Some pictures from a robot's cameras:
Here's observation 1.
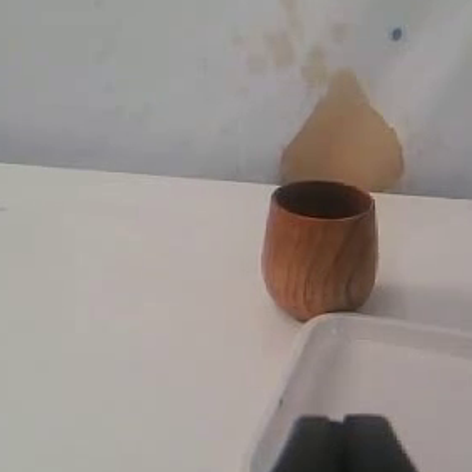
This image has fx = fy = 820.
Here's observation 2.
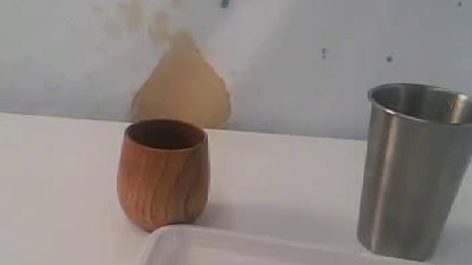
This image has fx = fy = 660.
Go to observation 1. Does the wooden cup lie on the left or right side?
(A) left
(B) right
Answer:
B
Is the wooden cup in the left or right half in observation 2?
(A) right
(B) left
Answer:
B
